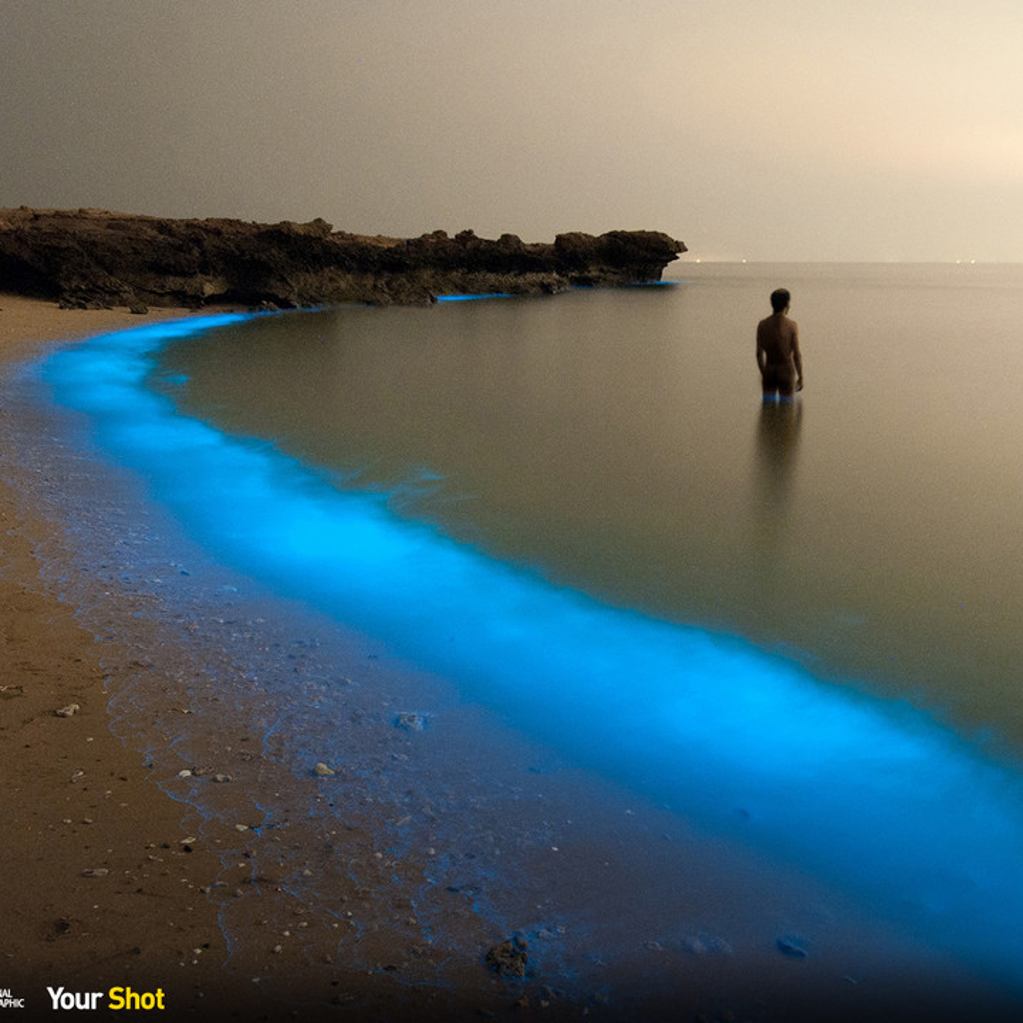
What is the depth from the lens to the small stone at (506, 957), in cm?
262.1
